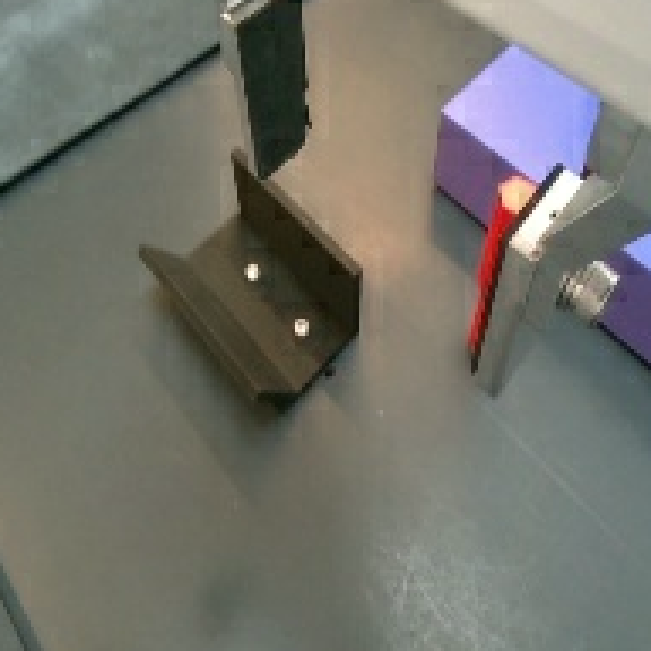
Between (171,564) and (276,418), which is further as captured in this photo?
(276,418)

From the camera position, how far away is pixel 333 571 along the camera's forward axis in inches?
11.20

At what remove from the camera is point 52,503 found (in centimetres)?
30.7

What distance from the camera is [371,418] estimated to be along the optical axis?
32.6cm

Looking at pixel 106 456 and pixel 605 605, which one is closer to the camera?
pixel 605 605

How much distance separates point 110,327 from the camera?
14.34 inches

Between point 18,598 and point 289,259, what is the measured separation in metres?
0.219

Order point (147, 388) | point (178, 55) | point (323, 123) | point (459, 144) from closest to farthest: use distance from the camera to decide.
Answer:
point (147, 388) < point (459, 144) < point (323, 123) < point (178, 55)

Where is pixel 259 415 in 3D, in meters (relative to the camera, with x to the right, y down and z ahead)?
(-0.041, 0.042, 0.330)

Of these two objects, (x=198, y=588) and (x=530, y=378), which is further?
(x=530, y=378)

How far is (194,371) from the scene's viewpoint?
0.346 m

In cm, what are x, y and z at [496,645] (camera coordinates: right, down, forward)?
(8.8, 12.4, 26.4)

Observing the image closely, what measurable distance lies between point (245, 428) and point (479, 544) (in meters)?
0.147

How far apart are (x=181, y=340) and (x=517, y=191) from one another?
0.221m

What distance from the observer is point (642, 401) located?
1.066 feet

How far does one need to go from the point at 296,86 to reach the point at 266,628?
0.205 m

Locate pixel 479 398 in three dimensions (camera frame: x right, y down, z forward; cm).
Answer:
(9.7, 3.5, 32.9)

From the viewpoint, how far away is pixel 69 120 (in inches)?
17.63

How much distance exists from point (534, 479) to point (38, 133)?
420 mm

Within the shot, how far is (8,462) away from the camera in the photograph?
1.049 feet

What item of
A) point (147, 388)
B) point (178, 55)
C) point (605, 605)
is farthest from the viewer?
point (178, 55)

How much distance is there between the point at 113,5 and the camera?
462mm

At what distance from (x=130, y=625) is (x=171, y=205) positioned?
0.236 meters
